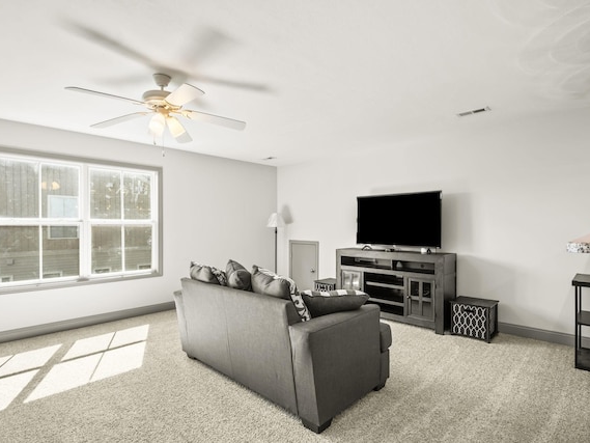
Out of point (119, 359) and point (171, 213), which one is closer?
point (119, 359)

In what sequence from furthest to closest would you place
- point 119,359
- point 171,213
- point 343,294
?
1. point 171,213
2. point 119,359
3. point 343,294

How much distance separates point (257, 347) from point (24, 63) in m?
2.63

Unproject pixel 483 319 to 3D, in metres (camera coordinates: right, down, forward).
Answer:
(2.04, 1.05, 3.76)

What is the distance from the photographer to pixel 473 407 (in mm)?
2423

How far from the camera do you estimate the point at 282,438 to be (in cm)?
212

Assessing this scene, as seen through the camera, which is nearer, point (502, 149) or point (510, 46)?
point (510, 46)

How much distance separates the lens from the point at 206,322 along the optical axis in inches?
118

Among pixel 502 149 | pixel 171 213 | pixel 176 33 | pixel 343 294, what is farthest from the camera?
pixel 171 213

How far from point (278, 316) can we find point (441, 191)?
3.09m

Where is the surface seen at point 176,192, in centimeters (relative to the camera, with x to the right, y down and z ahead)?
(-182, -45, 544)

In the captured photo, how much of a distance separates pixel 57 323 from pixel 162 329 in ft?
4.11

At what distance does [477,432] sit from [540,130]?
10.6 feet

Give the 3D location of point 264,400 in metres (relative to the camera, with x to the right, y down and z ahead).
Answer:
(-0.22, 1.30, 2.56)

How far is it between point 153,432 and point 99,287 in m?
3.00

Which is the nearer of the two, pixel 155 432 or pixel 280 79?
pixel 155 432

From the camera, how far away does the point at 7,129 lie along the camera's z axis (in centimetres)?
399

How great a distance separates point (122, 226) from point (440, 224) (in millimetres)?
4282

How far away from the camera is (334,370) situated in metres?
2.26

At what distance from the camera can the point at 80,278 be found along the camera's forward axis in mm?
4542

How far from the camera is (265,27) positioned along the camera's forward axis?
2080 mm

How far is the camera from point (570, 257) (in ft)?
11.8

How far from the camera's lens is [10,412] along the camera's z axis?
247 cm
